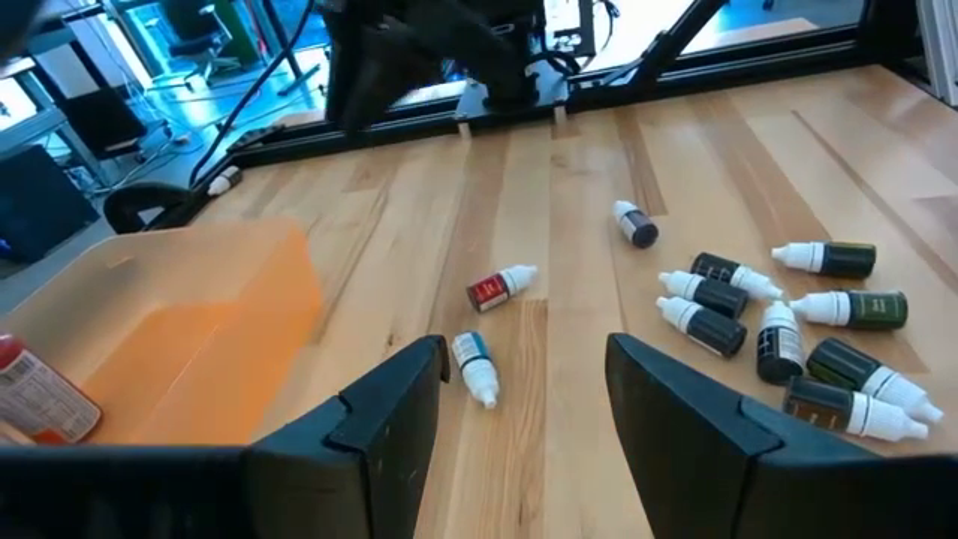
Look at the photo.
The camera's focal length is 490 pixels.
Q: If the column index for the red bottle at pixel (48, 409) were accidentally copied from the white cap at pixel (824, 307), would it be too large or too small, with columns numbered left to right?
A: too large
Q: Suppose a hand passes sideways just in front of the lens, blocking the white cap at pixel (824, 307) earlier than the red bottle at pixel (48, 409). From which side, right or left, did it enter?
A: right
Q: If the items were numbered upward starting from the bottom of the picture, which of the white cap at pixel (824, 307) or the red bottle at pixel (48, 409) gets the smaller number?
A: the red bottle
